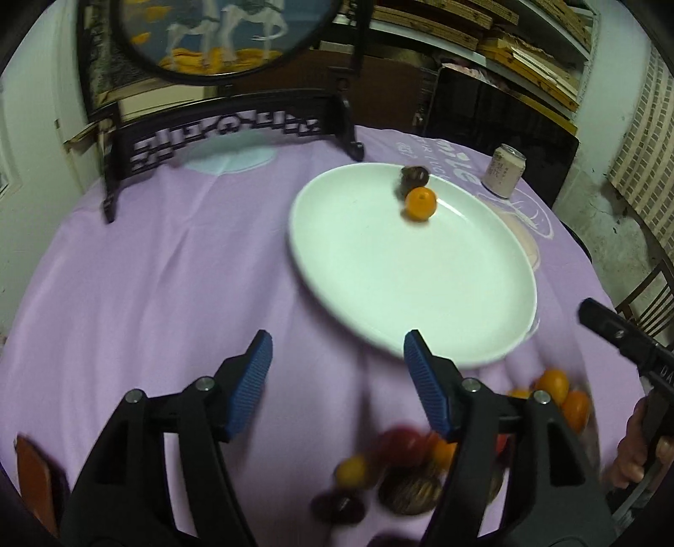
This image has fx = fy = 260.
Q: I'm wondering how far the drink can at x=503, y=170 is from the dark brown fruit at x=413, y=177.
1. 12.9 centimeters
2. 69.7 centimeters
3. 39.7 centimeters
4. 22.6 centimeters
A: 4. 22.6 centimeters
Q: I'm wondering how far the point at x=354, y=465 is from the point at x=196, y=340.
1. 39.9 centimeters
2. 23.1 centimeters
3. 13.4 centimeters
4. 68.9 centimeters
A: 3. 13.4 centimeters
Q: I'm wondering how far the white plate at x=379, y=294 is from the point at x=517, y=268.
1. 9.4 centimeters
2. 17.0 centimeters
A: 2. 17.0 centimeters
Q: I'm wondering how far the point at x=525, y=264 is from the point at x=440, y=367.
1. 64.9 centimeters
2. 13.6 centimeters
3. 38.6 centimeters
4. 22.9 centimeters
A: 4. 22.9 centimeters
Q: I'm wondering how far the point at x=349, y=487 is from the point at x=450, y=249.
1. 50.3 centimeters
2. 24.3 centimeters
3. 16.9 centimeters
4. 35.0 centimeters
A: 2. 24.3 centimeters
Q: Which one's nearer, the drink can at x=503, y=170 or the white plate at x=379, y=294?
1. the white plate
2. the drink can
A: 1. the white plate
